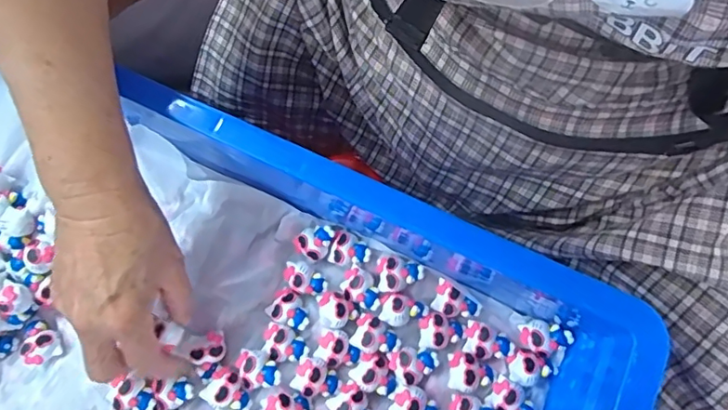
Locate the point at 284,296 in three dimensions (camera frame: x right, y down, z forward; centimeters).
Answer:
(-6.1, 6.9, 41.8)

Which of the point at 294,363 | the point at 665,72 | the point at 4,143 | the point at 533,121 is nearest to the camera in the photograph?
the point at 665,72

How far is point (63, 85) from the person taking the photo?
0.297m

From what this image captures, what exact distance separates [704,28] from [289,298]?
320 millimetres

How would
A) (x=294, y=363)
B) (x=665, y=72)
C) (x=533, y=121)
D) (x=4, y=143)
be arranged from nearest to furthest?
(x=665, y=72) → (x=533, y=121) → (x=294, y=363) → (x=4, y=143)

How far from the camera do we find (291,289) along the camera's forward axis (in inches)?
16.56

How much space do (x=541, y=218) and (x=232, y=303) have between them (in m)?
0.242

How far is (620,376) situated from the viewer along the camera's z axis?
12.05 inches

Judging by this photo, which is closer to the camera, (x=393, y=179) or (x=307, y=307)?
(x=307, y=307)

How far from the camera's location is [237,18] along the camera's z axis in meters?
0.443

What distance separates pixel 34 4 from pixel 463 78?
244 millimetres

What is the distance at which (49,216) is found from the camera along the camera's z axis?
413mm

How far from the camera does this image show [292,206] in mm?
417

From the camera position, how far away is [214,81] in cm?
47.5

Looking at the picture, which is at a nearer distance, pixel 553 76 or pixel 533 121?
pixel 553 76

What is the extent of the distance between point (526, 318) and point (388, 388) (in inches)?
4.43

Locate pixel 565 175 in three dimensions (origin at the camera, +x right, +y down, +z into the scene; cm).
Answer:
(13.4, -2.0, 35.9)

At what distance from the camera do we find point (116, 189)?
32.2 cm

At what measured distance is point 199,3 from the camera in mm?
456

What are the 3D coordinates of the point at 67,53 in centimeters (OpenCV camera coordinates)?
(-16.7, -8.5, 29.8)

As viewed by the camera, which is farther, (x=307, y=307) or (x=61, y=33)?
(x=307, y=307)

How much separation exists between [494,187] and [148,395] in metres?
0.294

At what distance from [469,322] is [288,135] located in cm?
23.7
